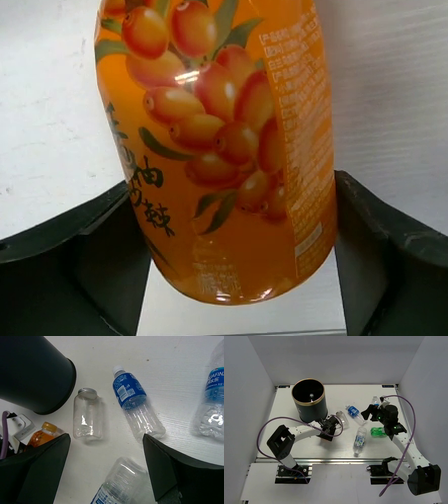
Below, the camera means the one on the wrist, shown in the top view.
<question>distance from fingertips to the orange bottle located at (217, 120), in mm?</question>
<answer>67 millimeters</answer>
